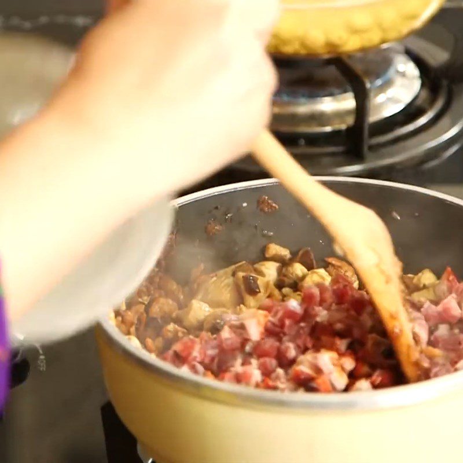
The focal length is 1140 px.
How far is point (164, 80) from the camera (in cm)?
54.1
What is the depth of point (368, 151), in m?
0.903
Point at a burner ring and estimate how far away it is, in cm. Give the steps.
Pixel: (342, 98)
Opposite edges: (272, 118), (419, 74)
Apparent size = sqrt((419 - 272)^2 + (118 - 74)^2) = 153 px
Physical size: about 12.6 cm
Depth = focal length * physical size / apparent size = 1140 * 12.6 / 153 = 93.9 cm
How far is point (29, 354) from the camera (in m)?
0.782
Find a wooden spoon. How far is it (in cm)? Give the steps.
Pixel: (351, 242)
Opposite edges: (266, 131), (419, 374)
Apparent size = sqrt((419 - 266)^2 + (374 - 131)^2) = 287 px
Physical size: about 17.6 cm
Depth = focal length * physical size / apparent size = 1140 * 17.6 / 287 = 69.9 cm
